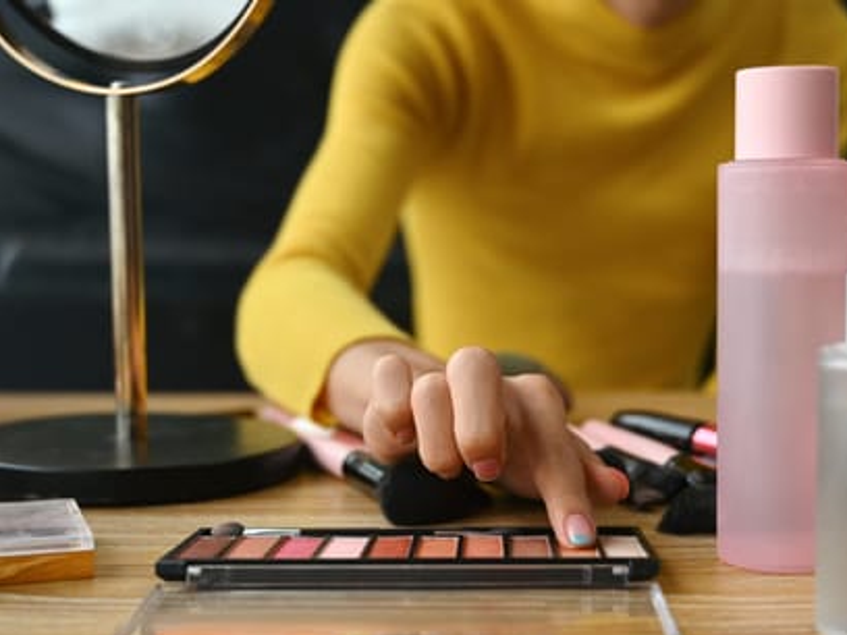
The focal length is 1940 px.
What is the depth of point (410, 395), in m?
0.652
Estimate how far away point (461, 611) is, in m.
0.552
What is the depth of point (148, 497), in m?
0.710
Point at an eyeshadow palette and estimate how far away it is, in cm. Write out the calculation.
Position in the image: (403, 598)
Edges: (117, 631), (661, 598)
Size in the image = sqrt((661 - 117)^2 + (631 - 598)^2) = 545 px
Real size ≈ 15.8 cm
Distance from the camera = focal length * real size / size in the image = 1940 * 15.8 / 545 = 56.2 cm
